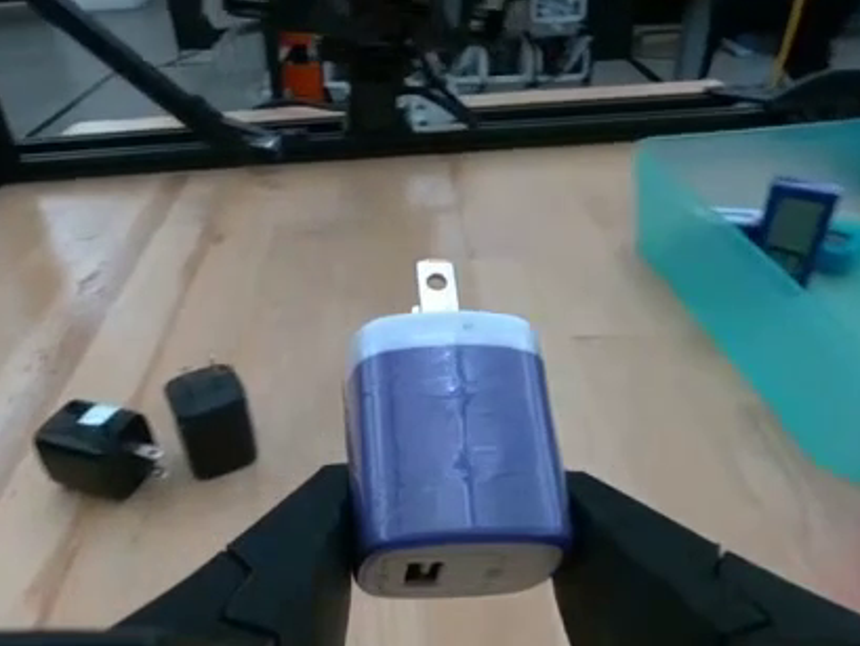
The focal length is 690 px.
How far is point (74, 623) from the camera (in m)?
0.25
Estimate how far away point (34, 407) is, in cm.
36.0
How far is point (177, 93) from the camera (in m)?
0.60
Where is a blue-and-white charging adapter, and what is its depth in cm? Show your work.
Location: (457, 447)
Edges: (348, 435), (552, 421)
Span in pixels = sqrt((552 - 348)^2 + (435 - 421)^2) = 204 px
True span: about 2.8 cm
Depth = focal length * true span / span in pixels = 690 * 2.8 / 204 = 9.5 cm
